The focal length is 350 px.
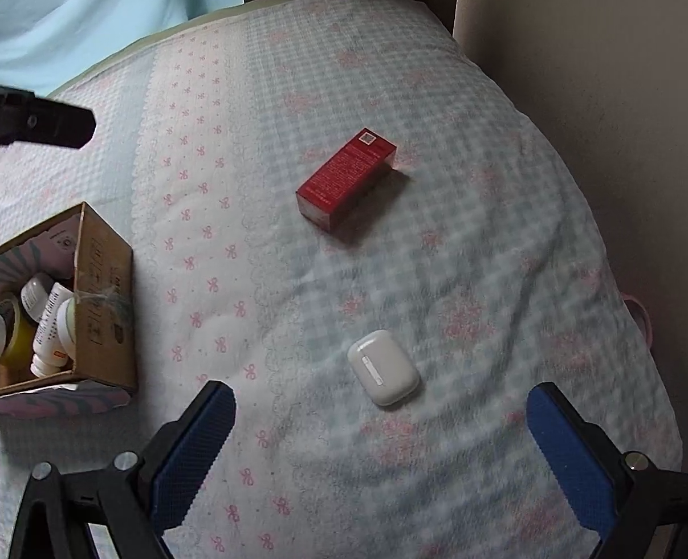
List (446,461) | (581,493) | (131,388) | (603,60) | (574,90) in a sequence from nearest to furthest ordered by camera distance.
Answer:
(581,493), (446,461), (131,388), (603,60), (574,90)

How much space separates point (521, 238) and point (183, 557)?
1.484 feet

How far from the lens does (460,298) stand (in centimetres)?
29.8

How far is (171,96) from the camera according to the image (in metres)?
0.441

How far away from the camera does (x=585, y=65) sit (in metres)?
0.365

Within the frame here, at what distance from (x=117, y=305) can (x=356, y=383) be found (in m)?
0.246

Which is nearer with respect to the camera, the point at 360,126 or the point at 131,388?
the point at 131,388

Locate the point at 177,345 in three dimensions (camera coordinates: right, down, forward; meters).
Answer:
(-0.161, 0.061, 0.305)

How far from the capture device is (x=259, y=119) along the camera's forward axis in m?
0.399

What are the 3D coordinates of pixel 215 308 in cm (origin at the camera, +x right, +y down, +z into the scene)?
(-12.3, 2.7, 31.7)

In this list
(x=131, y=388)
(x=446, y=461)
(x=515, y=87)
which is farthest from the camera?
(x=515, y=87)

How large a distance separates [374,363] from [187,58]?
1.924 ft

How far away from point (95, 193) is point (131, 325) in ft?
0.703

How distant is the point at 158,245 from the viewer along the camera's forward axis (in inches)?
13.68

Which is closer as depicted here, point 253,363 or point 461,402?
point 461,402

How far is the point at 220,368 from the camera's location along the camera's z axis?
295 mm

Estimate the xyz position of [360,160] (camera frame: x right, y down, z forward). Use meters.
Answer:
(0.014, -0.113, 0.319)

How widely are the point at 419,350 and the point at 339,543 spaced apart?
0.180 metres

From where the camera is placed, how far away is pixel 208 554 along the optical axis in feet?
0.726

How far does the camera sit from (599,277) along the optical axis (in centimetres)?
29.6

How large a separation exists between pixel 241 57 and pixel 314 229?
35.9cm

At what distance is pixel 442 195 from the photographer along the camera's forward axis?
338 millimetres
